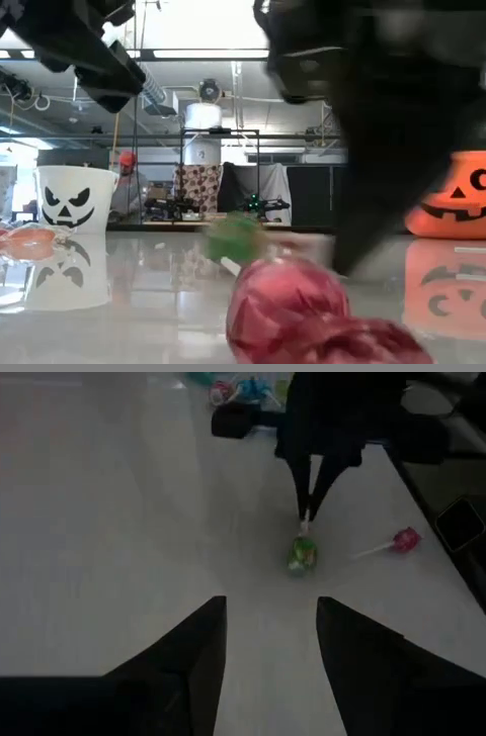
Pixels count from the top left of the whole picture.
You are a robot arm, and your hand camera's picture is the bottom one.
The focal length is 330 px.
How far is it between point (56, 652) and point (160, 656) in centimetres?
20.0

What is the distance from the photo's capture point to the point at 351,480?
14.65 inches

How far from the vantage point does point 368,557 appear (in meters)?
0.32

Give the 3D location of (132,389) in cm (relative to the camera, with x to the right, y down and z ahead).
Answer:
(-13.5, -20.1, 40.1)

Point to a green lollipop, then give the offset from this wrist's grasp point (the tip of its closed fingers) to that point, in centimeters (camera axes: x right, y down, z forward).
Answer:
(302, 553), offset (4.0, -2.0, 17.2)

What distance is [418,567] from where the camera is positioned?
317 mm

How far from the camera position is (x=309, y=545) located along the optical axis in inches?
11.23

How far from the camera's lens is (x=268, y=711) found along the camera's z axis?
225 millimetres

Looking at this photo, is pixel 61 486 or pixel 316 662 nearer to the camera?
pixel 316 662

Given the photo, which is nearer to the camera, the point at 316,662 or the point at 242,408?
the point at 316,662

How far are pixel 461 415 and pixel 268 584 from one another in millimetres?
2624

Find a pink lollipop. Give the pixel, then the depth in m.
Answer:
(404, 540), 0.319 m

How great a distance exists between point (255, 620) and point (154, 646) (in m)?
0.20

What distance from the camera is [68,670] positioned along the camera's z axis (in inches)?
8.64

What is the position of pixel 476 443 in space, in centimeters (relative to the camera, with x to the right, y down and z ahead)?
(149.7, -71.1, 207.1)

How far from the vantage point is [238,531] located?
12.10 inches

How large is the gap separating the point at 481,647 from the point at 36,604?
363 mm

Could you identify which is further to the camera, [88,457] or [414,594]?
[88,457]

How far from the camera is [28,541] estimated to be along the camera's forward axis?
0.27 m
